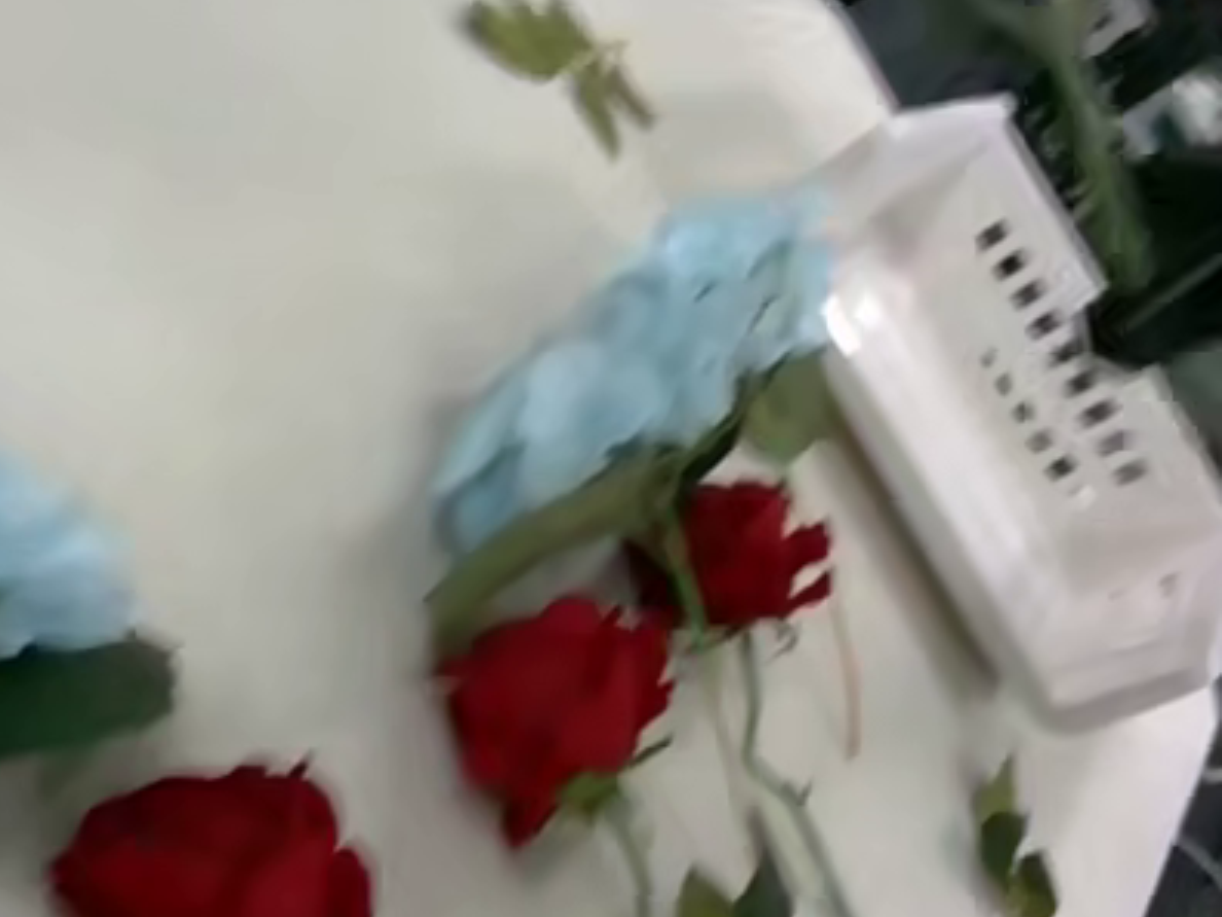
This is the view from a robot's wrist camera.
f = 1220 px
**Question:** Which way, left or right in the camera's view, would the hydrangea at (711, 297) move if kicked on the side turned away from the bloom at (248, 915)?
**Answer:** Left

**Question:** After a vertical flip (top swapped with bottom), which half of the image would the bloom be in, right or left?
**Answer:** Left

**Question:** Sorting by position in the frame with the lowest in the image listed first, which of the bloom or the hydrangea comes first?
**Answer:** The bloom

